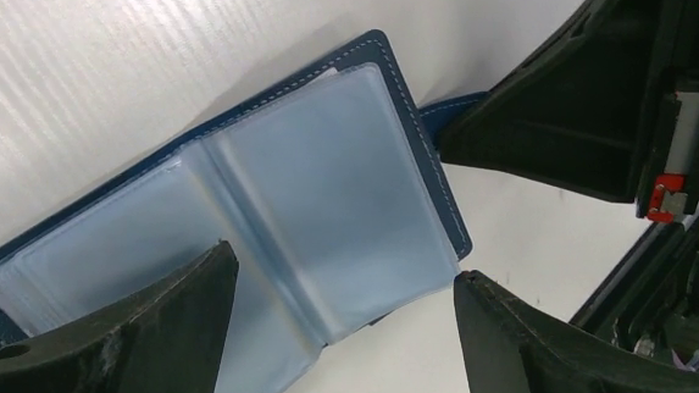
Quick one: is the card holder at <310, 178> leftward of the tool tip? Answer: yes
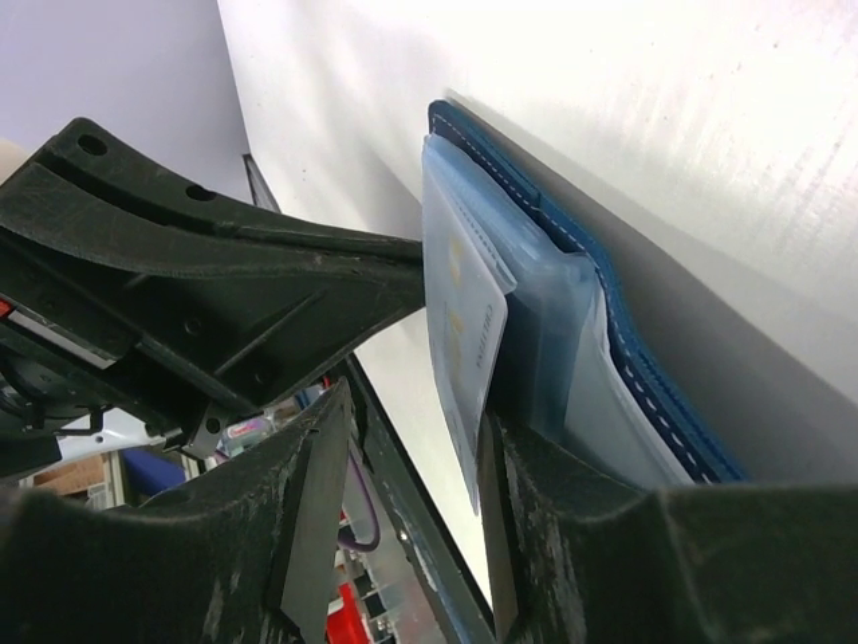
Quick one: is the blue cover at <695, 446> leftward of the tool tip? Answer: no
